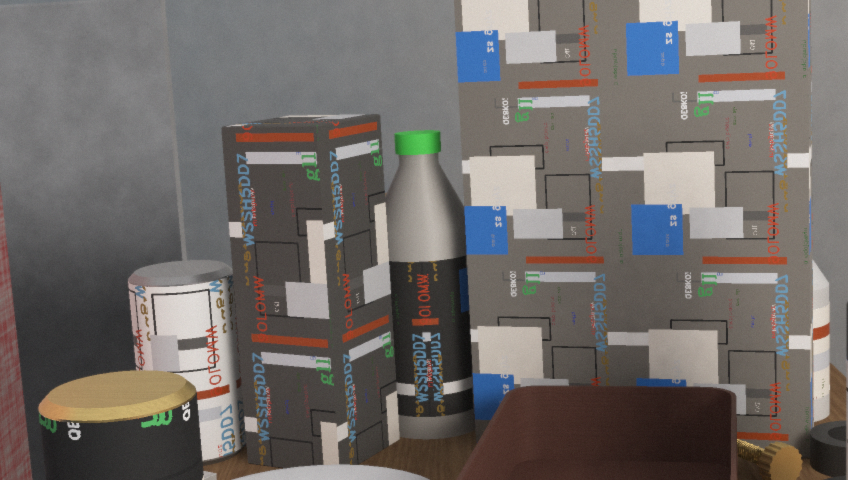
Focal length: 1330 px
Q1. What's the depth to the bottle near (x=429, y=293)?
A1. 34 inches.

Q2. The box near (x=312, y=288) — depth?
A2. 31 inches.

Q3. What's the distance to the can near (x=194, y=343) from the camera position?
A3. 32 inches.

Q4. Is the spot at (x=455, y=185) nearer to the camera than the bolt near (x=772, y=459), or the other way round?
A4. The bolt near (x=772, y=459).

Q5. Which object, the spot at (x=485, y=218) or the spot at (x=232, y=97), has more distance to the camera?
A5. The spot at (x=232, y=97).

Q6. Find the real distance, not the image one, between the box near (x=312, y=288) and the bottle near (x=429, y=293).
A6. 4 inches.

Q7. Nearer to camera: the spot at (x=225, y=256), or the spot at (x=761, y=288)?
A7. The spot at (x=761, y=288).

Q8. camera to the spot at (x=539, y=47) longer than camera to the spot at (x=346, y=107)? Return a boolean.
A8. False

